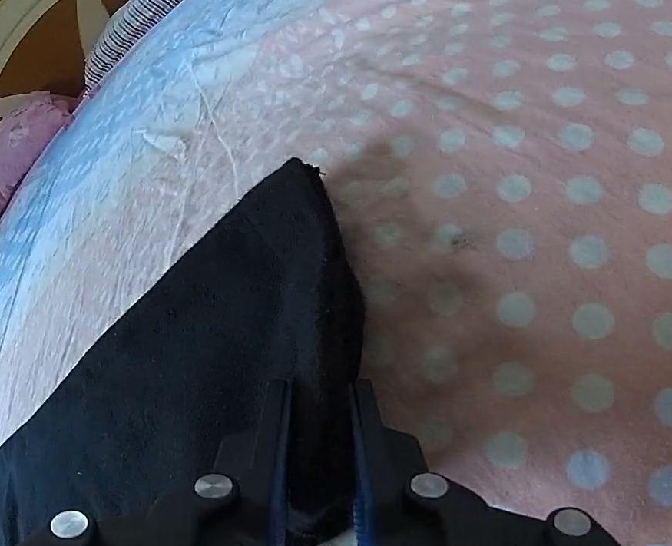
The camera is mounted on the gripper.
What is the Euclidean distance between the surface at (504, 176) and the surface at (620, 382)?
Roughly 7.1 centimeters.

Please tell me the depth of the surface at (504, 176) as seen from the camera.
The camera is 13.5 centimeters from the surface at (504, 176).

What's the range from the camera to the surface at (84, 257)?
It's roughly 40.1 centimeters from the lens.

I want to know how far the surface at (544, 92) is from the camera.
Approximately 14.1 centimeters.

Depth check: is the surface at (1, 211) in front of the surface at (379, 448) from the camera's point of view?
no

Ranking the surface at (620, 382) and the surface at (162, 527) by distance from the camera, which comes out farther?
The farther one is the surface at (620, 382).

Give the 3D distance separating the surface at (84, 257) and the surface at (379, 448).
40.2 centimeters or so.

